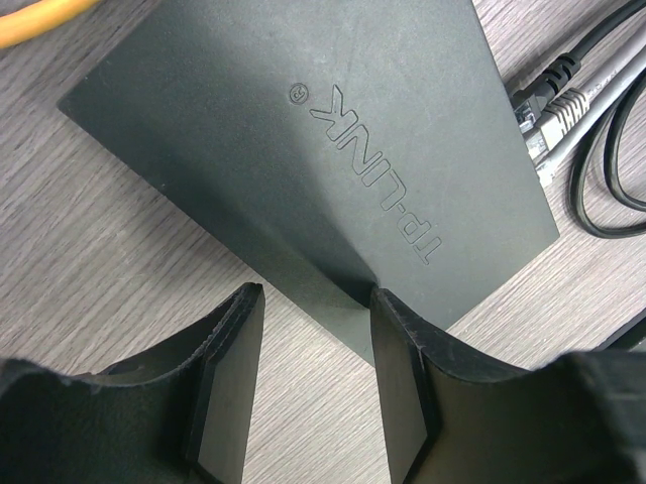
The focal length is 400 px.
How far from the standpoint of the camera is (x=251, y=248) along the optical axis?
0.123 meters

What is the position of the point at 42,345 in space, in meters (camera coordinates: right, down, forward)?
(-0.103, 0.037, 0.144)

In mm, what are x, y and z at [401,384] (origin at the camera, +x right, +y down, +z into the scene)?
(18, 33, 92)

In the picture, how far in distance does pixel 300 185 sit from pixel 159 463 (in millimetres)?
79

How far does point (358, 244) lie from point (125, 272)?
0.083 meters

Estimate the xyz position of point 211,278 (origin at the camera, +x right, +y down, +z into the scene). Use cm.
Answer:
(-4.4, 1.3, 15.4)

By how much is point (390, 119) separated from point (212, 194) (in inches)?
2.22

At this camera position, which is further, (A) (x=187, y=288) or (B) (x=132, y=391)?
(A) (x=187, y=288)

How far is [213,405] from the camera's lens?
0.079m

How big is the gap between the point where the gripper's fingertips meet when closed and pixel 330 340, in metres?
0.052

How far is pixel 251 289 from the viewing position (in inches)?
5.32

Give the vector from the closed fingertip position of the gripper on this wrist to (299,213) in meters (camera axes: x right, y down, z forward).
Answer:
(-0.004, -0.028, -0.027)

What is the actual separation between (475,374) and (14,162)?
13.2 centimetres

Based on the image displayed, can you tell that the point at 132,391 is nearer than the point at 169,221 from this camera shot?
Yes

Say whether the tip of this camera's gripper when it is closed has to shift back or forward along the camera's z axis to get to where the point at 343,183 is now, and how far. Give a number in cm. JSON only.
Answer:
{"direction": "back", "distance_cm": 2.6}

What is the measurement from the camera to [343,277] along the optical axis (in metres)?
0.141

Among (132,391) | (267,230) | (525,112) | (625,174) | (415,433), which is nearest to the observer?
(132,391)

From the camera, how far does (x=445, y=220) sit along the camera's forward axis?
14.4 centimetres

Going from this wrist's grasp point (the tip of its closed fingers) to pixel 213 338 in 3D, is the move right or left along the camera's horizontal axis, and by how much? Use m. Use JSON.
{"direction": "left", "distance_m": 0.022}

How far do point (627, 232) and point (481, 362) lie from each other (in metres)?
0.208

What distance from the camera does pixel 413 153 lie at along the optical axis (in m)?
0.126

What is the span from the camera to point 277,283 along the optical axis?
132mm

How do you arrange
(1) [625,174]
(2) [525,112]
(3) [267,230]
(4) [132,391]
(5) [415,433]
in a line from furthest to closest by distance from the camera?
(1) [625,174]
(2) [525,112]
(3) [267,230]
(5) [415,433]
(4) [132,391]

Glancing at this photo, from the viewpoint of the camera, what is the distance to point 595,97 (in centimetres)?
15.9

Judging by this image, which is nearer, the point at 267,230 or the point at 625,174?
the point at 267,230

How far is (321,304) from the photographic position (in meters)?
0.143

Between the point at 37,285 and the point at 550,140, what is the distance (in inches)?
7.60
